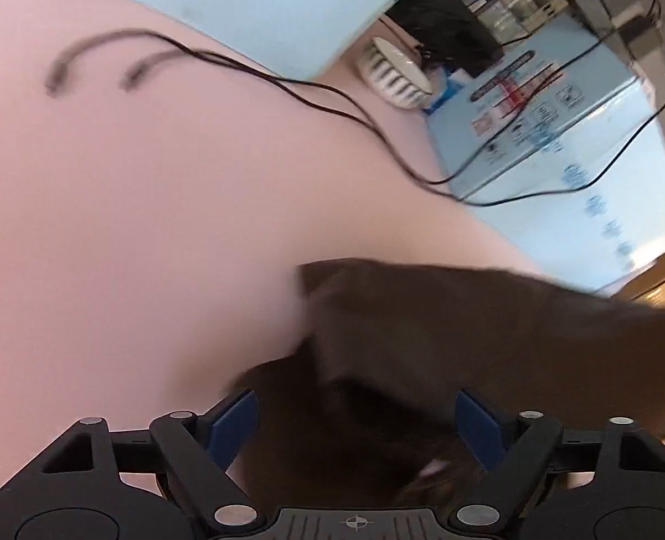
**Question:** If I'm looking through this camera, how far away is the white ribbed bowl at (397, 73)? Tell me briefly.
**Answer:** 0.447 m, roughly.

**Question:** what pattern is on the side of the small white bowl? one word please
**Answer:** stripes

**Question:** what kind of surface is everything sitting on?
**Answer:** things are sitting on a plain, pale pink surface.

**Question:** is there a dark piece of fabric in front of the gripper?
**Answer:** yes, there is

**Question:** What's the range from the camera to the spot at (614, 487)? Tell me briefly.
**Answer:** 0.055 m.

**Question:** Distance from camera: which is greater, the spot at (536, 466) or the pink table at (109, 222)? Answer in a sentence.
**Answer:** The pink table at (109, 222) is farther.

